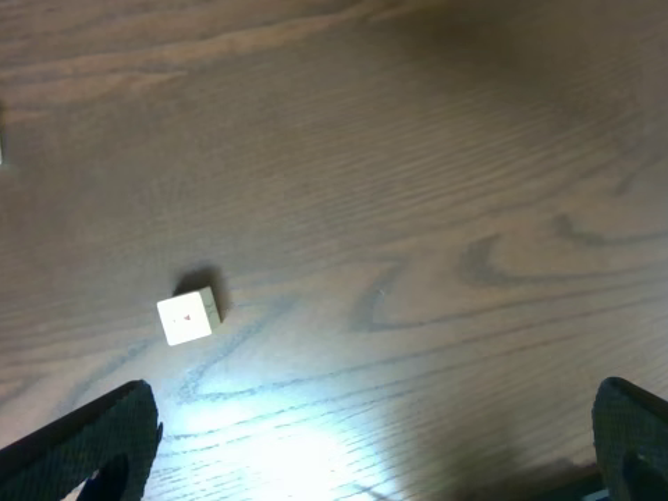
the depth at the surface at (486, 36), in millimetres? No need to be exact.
Approx. 332 millimetres.
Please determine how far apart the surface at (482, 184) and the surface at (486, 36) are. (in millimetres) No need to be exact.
Approx. 112 millimetres.
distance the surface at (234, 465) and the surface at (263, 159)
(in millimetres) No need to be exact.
Approx. 230 millimetres.
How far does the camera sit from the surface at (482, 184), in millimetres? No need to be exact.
Approx. 336 millimetres.
